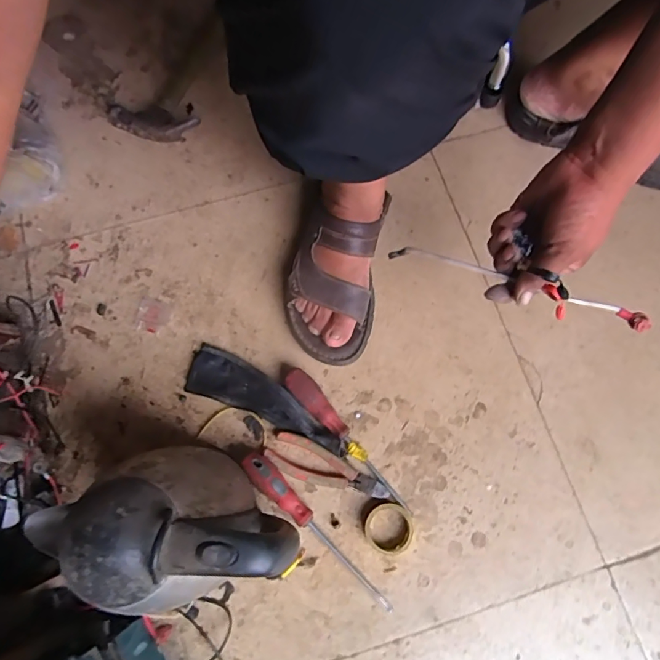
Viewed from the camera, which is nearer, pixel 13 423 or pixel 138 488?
pixel 138 488

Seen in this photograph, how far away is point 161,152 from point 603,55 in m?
0.60

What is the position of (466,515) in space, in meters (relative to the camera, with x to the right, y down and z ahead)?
(0.164, 0.222, 0.559)

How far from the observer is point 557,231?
1.334ft

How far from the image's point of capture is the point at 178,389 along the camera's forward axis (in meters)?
0.60

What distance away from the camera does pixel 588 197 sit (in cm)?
39.1

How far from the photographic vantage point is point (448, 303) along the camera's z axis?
2.068 feet

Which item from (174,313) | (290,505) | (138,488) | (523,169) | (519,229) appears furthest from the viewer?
(523,169)

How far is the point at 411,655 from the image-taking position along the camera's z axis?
0.52 metres

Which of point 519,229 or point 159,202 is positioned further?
point 159,202

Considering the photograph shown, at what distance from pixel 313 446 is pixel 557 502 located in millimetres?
300

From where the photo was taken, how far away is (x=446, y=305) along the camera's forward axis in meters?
0.63

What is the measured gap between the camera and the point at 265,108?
25.1 cm

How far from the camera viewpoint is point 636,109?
1.199 ft

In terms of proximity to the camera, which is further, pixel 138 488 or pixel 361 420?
pixel 361 420

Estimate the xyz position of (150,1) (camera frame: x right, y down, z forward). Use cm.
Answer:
(-30.5, -55.8, 79.2)

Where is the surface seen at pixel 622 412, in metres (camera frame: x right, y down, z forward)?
(0.368, 0.104, 0.587)

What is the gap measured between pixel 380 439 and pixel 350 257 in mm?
229

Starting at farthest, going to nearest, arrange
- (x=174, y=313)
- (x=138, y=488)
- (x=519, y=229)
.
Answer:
1. (x=174, y=313)
2. (x=519, y=229)
3. (x=138, y=488)

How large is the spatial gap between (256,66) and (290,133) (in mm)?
42

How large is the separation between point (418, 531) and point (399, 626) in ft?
0.34

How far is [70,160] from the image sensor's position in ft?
2.25

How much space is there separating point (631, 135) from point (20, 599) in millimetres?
711
